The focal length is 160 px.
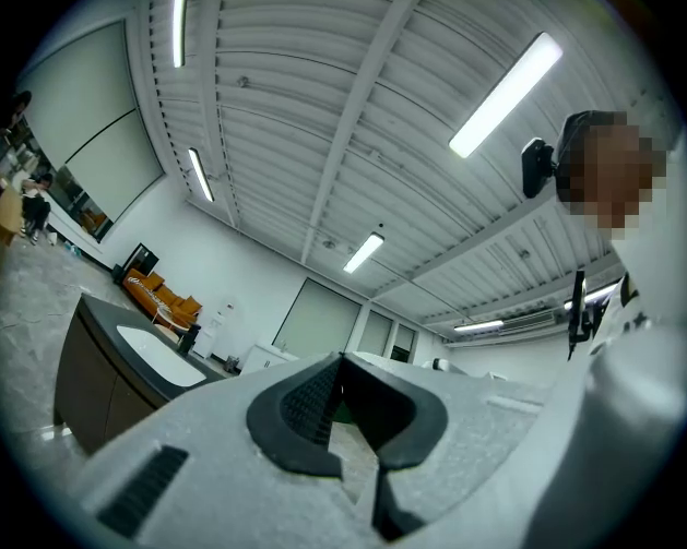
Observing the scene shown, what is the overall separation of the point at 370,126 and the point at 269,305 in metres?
3.636

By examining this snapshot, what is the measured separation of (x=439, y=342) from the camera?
4.665m

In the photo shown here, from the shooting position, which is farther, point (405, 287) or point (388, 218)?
point (405, 287)

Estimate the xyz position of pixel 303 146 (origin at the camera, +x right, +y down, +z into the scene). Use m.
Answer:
(-0.480, -1.532, 1.650)

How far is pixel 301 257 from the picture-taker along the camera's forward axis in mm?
3582

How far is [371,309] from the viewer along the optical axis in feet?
14.311

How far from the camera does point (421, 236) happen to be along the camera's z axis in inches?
86.60

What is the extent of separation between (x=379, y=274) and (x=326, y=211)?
1.724 meters

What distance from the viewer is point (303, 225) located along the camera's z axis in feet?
9.784

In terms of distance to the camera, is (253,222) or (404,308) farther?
(404,308)

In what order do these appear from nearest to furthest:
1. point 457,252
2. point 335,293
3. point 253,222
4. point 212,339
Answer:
point 457,252 → point 212,339 → point 253,222 → point 335,293

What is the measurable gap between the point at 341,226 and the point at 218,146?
2420mm

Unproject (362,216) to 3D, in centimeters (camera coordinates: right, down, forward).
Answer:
(27.1, -84.4, 231.7)

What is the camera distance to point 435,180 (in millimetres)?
1488

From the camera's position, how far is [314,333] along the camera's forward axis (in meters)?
3.682

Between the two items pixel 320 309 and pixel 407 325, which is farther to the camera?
pixel 407 325

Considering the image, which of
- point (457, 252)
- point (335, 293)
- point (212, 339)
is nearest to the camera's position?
point (457, 252)

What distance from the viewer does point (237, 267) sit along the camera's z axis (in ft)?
11.449

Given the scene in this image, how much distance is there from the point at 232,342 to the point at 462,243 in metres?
4.457

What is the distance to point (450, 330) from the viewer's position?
14.254 ft

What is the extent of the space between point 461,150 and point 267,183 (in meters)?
2.647

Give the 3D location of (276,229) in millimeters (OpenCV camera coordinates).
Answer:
(-1467, -989, 3418)

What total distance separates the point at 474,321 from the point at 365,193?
3.814 metres
